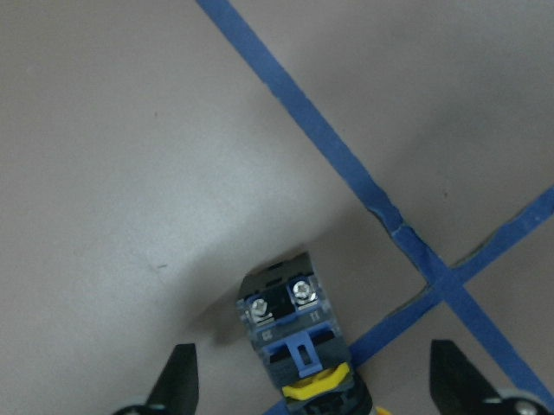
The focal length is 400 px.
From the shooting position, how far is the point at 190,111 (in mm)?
161

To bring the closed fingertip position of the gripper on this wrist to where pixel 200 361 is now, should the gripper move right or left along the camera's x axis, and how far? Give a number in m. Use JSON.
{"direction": "left", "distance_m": 0.047}

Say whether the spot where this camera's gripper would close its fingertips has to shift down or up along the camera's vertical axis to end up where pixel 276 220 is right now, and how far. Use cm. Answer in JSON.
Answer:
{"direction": "up", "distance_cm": 5.3}

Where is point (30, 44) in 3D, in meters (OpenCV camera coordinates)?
(-0.098, -0.065, 0.157)

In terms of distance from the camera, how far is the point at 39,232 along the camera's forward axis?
0.166 m

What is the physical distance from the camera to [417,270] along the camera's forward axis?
16.8 cm

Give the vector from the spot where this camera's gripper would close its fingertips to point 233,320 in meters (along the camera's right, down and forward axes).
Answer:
(-0.032, -0.010, 0.011)

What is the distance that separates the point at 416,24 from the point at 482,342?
135 millimetres

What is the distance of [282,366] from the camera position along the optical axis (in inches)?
5.32

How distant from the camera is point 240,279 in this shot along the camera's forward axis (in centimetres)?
16.9

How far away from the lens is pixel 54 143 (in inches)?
6.38

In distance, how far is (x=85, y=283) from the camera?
0.169 m

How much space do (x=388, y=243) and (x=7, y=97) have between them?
0.165 m

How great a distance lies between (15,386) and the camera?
0.572 ft

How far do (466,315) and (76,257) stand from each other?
0.544ft

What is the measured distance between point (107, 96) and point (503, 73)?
158mm

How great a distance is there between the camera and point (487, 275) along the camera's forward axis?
0.168 m

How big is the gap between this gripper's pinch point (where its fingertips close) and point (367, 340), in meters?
0.027

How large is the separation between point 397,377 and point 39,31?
0.205 m

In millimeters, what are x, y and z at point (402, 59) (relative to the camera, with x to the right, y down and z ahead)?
(49, -59, 159)

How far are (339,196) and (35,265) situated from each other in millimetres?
130

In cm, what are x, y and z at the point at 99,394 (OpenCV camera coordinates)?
(-7.8, 8.1, 17.5)
